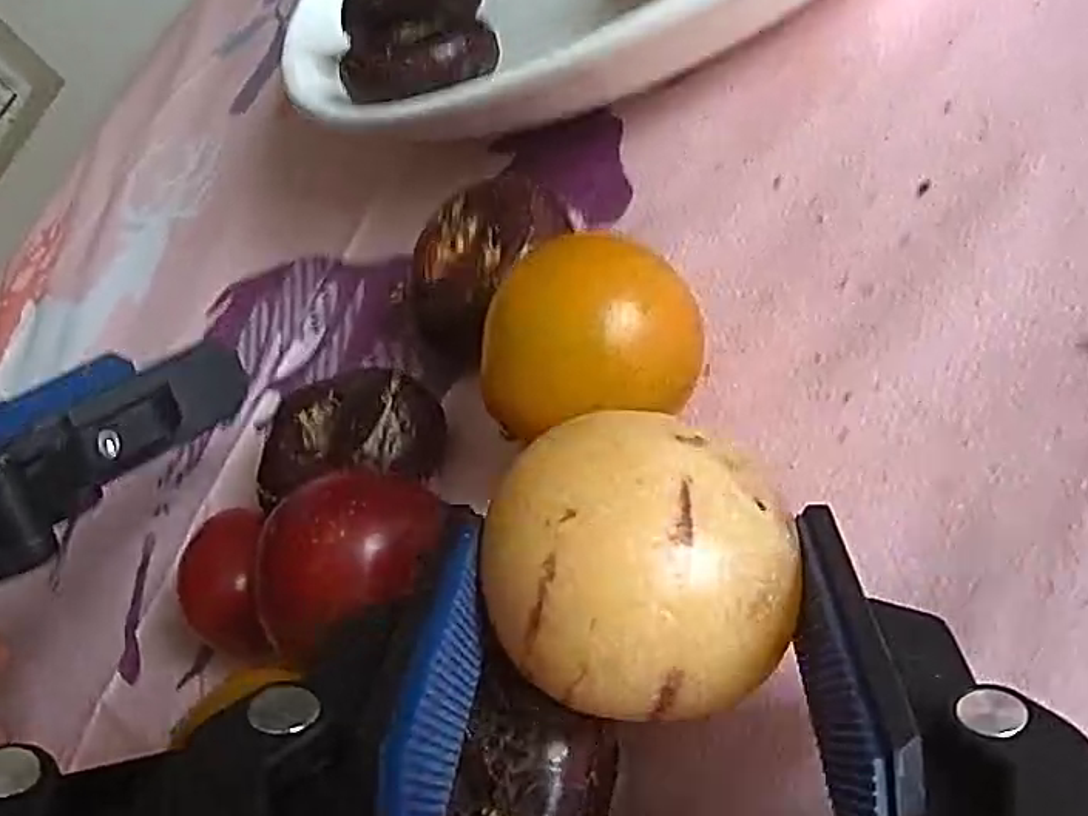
Question: To pick up the pale yellow fruit near (639,552), how wide is it across?
Answer: 0.037 metres

Question: which one is more distant the orange near (598,323) or the pale yellow fruit near (639,552)
Answer: The orange

Question: Can you measure the pale yellow fruit near (639,552) to the orange near (598,323)?
Answer: 0.052 metres

